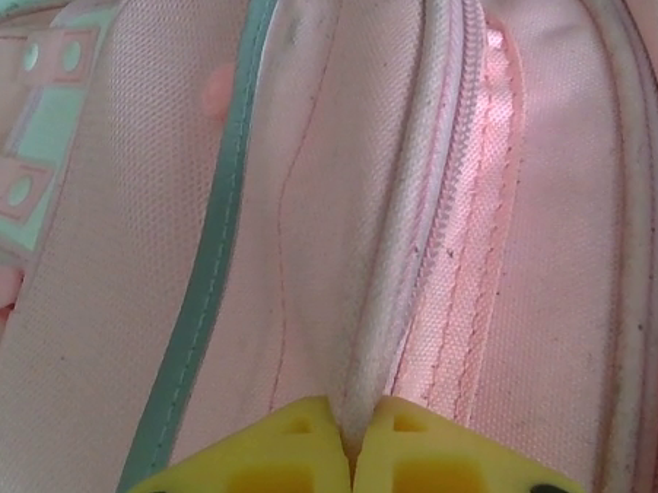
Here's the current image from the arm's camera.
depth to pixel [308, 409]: 86 millimetres
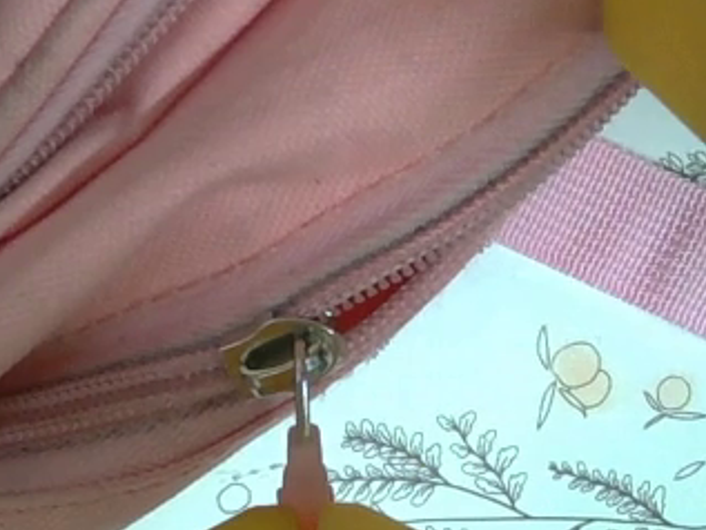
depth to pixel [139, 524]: 159 millimetres
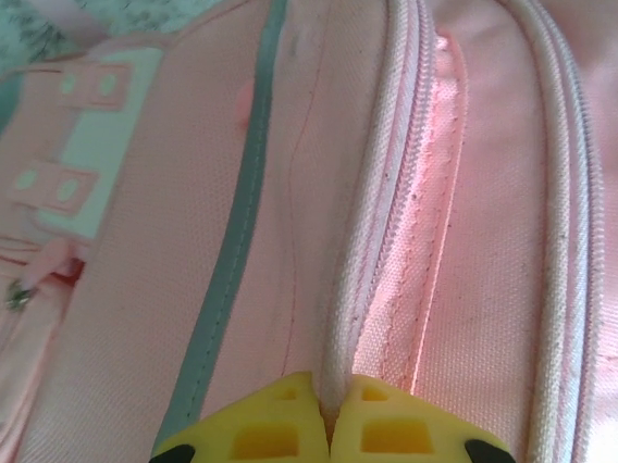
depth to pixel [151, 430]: 130 millimetres
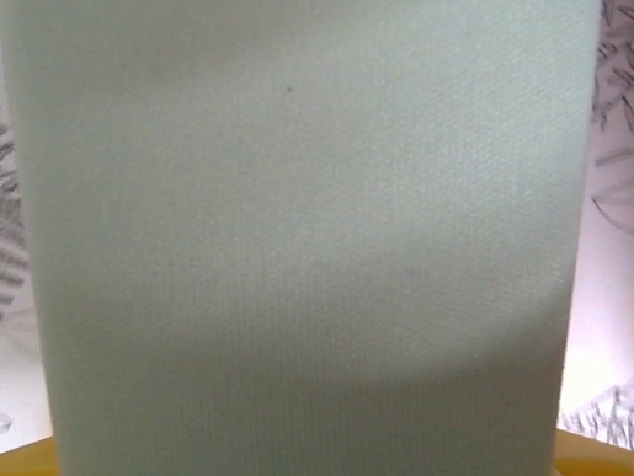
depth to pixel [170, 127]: 50 millimetres
